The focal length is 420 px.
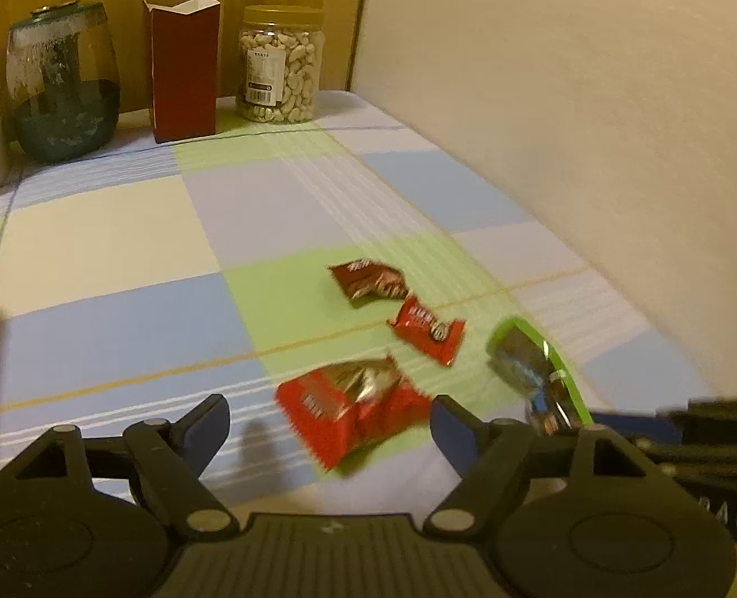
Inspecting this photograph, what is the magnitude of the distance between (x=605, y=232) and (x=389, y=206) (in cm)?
19.3

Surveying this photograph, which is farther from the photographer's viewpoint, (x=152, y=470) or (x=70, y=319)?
(x=70, y=319)

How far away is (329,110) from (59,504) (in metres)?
0.531

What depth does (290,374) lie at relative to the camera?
203mm

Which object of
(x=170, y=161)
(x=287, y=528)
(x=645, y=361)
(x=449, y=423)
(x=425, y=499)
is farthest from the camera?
(x=170, y=161)

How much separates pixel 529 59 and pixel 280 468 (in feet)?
1.292

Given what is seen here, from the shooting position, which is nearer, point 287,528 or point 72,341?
point 287,528

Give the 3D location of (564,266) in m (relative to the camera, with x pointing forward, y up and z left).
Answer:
(0.326, 0.028, -0.168)

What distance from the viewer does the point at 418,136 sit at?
0.479 meters

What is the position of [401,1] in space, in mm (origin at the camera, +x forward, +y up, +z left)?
(440, 385, -52)

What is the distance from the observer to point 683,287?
0.864ft

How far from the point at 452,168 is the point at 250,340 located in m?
0.309

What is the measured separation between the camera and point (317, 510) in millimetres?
154

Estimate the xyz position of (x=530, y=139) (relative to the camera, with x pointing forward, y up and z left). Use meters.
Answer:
(0.361, 0.154, -0.159)

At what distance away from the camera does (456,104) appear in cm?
42.9

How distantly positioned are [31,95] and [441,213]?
40.8cm

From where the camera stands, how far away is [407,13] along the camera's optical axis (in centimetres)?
43.8

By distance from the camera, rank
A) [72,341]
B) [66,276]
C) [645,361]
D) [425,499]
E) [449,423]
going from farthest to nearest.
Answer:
[645,361] → [66,276] → [72,341] → [425,499] → [449,423]

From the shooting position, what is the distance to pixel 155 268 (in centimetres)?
24.0

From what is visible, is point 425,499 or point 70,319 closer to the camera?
point 425,499

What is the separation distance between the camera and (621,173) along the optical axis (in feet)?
0.952

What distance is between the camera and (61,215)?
0.867ft

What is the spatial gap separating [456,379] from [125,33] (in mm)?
507
